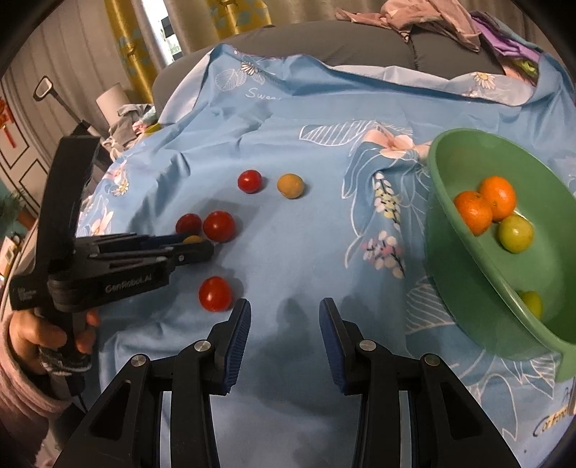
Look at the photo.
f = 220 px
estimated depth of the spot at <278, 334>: 0.148 meters
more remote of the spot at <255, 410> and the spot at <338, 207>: the spot at <338, 207>
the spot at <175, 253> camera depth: 0.160 meters
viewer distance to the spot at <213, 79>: 0.417 meters
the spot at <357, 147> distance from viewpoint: 0.219 meters
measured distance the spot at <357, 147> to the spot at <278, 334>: 0.203 meters
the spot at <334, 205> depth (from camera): 0.211 meters
